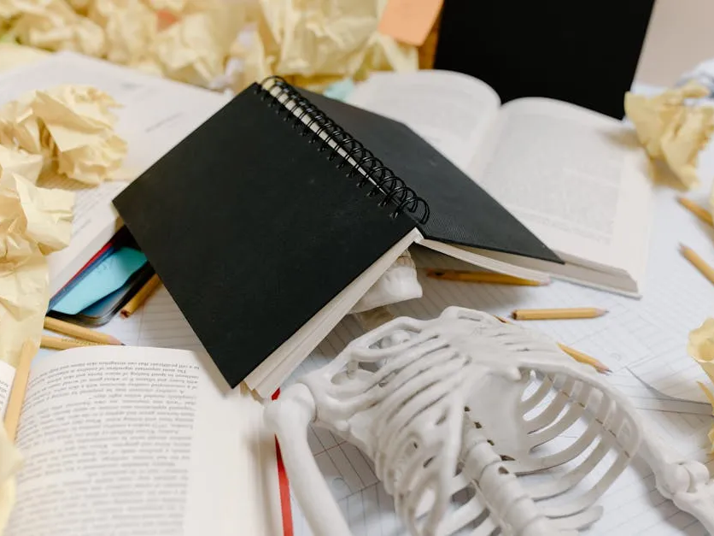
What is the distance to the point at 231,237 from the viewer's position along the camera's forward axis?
587 millimetres

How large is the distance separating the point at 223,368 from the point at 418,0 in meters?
0.75

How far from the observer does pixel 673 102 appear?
34.0 inches

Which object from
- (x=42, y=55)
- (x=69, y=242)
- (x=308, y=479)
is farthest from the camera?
(x=42, y=55)

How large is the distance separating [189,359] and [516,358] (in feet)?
0.89

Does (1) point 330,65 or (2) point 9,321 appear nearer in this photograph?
(2) point 9,321

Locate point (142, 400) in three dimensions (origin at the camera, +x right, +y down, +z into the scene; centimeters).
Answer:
(-17, 10, 50)

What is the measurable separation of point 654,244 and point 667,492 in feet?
1.22

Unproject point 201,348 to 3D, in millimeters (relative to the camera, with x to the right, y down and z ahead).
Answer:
(-140, 72, 576)

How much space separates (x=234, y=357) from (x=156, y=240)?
0.18m

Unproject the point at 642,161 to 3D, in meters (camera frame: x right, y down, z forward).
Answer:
(0.39, -0.14, 0.87)

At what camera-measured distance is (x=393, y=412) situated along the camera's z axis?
0.43 metres

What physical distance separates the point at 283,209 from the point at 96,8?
64cm

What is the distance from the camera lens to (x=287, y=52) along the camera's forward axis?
3.02 feet

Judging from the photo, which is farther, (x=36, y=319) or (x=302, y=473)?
(x=36, y=319)

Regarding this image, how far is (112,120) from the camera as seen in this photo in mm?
744

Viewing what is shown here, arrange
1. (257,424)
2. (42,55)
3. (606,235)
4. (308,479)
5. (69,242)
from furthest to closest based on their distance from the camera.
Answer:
1. (42,55)
2. (606,235)
3. (69,242)
4. (257,424)
5. (308,479)

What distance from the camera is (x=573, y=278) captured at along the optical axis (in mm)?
700

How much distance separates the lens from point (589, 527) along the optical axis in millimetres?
468

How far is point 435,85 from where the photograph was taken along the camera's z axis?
3.16 ft

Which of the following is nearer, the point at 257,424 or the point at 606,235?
the point at 257,424

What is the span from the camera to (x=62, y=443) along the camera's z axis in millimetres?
459

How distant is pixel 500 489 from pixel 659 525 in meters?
0.15
